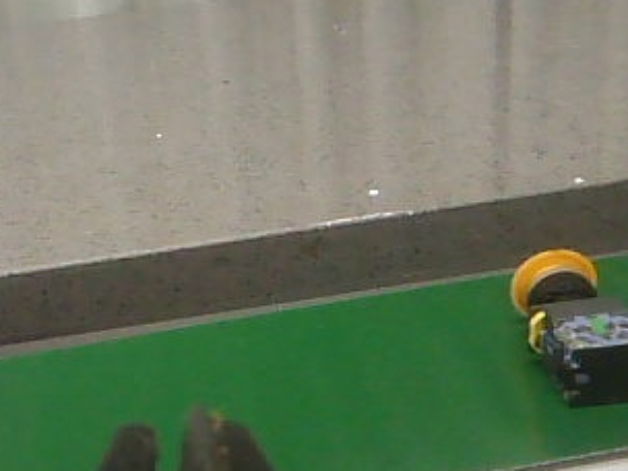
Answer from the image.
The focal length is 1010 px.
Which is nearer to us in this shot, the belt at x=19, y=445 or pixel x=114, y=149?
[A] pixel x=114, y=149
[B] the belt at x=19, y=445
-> B
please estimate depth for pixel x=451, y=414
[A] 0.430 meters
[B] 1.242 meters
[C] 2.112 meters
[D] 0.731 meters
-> A
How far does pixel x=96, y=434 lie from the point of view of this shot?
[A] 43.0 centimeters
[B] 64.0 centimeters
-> A
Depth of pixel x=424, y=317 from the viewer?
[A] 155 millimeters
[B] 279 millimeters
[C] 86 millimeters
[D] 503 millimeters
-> D
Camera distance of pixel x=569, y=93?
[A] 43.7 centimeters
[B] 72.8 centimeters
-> B
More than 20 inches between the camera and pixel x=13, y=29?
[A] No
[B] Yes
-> B
